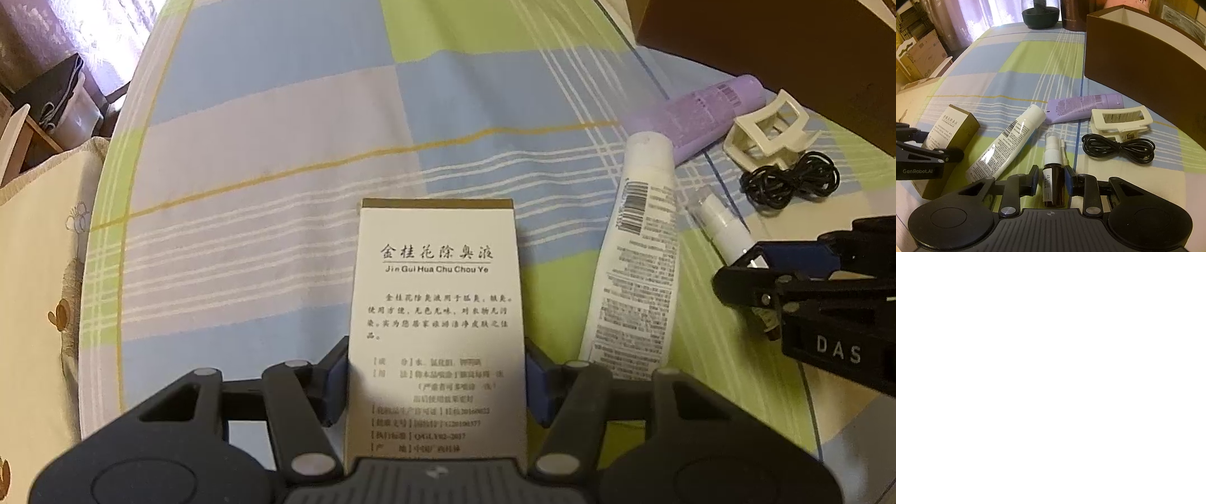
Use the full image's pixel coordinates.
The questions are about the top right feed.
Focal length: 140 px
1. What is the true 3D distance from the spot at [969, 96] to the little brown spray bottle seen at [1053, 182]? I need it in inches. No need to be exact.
9 in.
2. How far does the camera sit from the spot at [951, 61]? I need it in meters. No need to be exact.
1.13 m.
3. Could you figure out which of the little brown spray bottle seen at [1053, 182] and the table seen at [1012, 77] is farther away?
The table.
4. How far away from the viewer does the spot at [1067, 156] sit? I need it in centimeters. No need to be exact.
18 cm.
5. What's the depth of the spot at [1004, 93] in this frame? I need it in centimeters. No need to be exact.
24 cm.
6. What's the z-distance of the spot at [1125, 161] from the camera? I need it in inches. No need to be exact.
6 in.
